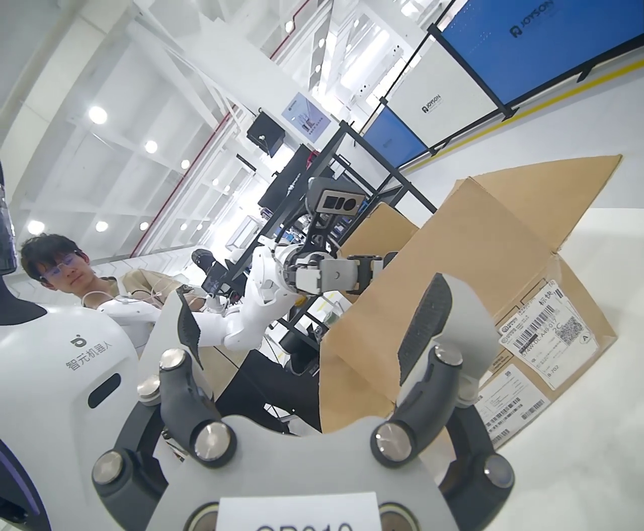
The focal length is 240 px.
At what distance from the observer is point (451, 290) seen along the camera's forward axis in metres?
0.084

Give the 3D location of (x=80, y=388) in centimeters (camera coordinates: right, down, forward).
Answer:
(-32.0, 16.9, 30.1)

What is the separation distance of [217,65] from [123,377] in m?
4.691

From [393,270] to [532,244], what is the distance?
144mm

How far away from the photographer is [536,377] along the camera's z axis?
0.265 metres

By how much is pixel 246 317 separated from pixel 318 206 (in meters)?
0.278

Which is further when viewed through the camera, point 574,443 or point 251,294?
point 251,294

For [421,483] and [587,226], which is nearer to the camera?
[421,483]

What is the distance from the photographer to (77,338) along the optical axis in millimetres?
337

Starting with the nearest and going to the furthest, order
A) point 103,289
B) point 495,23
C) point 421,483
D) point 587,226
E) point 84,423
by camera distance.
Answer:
point 421,483 < point 84,423 < point 587,226 < point 103,289 < point 495,23

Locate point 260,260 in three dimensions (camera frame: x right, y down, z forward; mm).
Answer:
(-100, 0, 409)

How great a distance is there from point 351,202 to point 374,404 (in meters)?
0.258

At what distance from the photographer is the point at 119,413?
1.154ft

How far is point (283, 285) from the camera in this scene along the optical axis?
0.375 meters

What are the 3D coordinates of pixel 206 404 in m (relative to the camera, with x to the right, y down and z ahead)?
(-0.032, 0.040, 0.066)

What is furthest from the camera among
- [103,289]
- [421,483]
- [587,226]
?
[103,289]

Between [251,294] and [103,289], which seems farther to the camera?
[103,289]

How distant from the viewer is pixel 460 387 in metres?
0.076

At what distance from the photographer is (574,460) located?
229 mm

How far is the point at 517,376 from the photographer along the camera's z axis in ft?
0.868

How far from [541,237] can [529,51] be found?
2796mm

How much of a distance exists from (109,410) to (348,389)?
35.6cm

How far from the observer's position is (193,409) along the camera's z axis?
0.062 m
